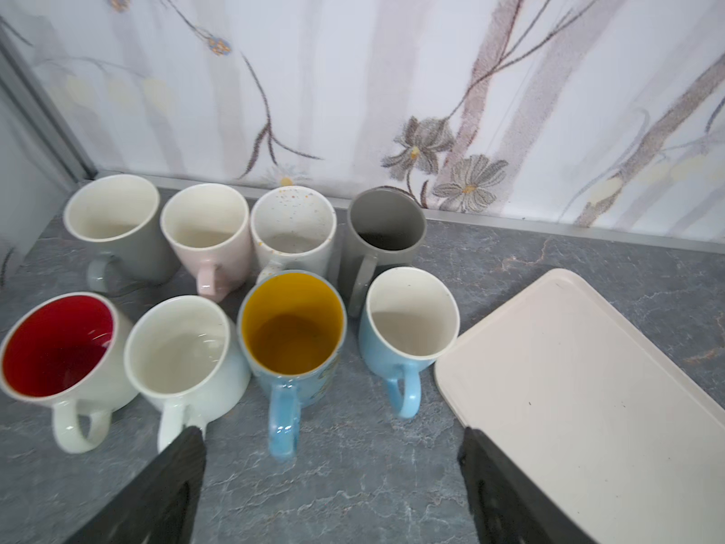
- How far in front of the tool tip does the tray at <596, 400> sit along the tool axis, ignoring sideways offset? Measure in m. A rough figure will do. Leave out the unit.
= 0.18
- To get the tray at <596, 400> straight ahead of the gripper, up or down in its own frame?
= down
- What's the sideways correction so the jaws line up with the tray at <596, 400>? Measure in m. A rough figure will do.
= right: 0.30
